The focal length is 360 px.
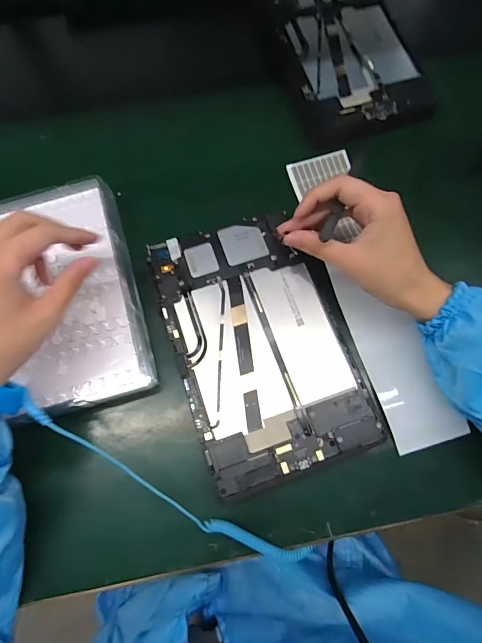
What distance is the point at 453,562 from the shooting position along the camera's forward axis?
2.932 ft

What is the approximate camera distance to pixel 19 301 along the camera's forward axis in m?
0.249

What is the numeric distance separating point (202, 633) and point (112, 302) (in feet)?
0.994

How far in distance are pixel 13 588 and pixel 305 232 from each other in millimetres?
372

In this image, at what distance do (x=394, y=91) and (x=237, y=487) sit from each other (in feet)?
1.514

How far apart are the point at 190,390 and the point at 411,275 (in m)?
0.207

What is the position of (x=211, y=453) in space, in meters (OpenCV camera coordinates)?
(-0.025, 0.109, 0.300)

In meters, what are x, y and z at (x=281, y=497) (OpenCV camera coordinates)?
(0.034, 0.147, 0.302)

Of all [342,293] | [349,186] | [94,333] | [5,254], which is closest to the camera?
[5,254]

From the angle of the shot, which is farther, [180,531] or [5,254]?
[180,531]

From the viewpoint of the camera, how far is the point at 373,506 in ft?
1.019

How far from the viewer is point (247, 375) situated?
1.056 ft

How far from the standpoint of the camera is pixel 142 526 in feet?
1.052

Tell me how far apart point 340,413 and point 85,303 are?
9.70 inches

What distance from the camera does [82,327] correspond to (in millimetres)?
328

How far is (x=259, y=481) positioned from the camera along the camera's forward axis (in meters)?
0.294

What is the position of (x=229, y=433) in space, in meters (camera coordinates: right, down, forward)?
(-0.010, 0.095, 0.307)

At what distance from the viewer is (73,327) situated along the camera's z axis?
327 mm

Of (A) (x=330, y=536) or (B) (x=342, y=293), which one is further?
(B) (x=342, y=293)

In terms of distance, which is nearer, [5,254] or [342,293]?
[5,254]

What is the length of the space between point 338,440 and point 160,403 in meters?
0.161

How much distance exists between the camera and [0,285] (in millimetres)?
238

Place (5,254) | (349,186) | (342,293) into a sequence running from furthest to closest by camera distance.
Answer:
1. (342,293)
2. (349,186)
3. (5,254)
